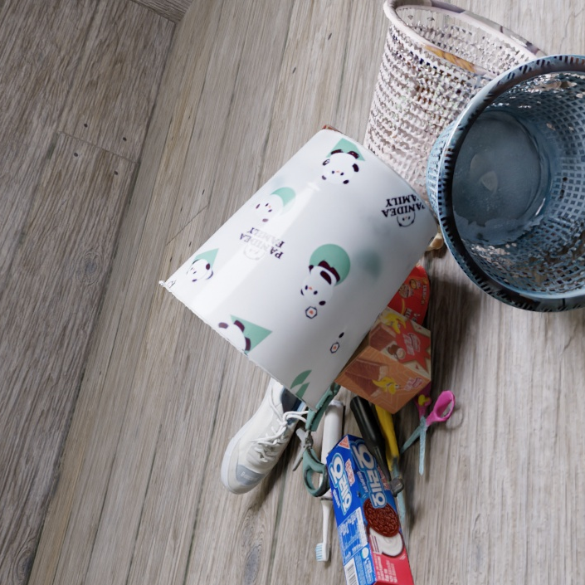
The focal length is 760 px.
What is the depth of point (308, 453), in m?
1.046
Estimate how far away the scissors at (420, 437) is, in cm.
90.6
